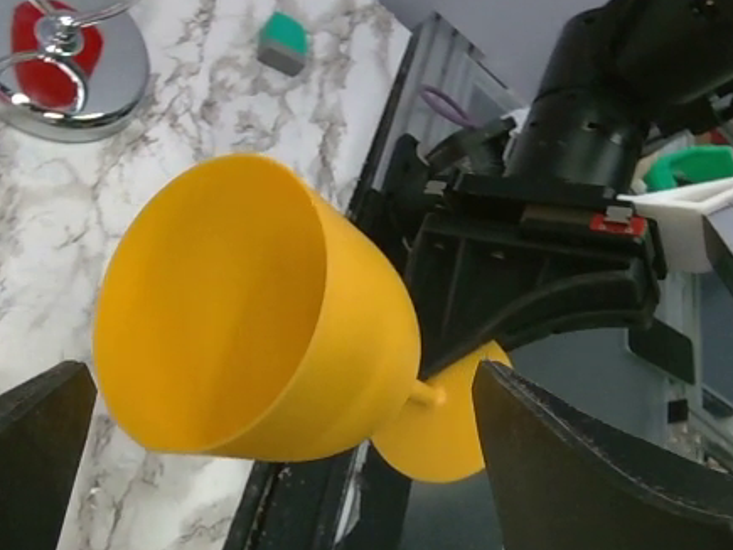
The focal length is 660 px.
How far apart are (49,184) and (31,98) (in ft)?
0.197

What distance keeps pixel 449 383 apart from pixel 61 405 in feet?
0.676

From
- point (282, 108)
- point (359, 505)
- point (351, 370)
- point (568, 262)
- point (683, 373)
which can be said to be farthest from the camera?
point (683, 373)

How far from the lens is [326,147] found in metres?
0.640

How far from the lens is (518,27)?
0.827 m

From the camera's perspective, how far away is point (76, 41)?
1.553ft

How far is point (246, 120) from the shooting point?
58.8 centimetres

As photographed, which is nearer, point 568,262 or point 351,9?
point 568,262

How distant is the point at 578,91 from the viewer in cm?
31.2

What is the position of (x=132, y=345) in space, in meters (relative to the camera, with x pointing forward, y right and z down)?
(0.190, -0.069, 0.021)

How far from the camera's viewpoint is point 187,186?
19.3 cm

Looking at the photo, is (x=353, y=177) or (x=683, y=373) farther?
(x=683, y=373)

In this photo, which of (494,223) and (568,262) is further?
(494,223)

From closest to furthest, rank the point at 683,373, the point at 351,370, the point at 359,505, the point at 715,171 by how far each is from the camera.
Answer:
the point at 351,370 → the point at 359,505 → the point at 683,373 → the point at 715,171

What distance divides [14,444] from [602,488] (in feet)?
0.296

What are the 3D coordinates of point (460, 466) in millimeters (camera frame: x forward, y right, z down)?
(294, 41, 85)

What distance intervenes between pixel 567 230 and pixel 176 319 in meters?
0.163

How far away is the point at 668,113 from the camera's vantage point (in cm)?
34.4

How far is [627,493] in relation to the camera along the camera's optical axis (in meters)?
0.080

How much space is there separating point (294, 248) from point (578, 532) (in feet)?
0.410

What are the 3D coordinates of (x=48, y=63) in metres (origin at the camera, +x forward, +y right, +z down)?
(0.456, -0.227, -0.151)

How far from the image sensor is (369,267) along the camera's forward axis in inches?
7.44

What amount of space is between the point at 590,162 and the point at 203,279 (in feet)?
0.602
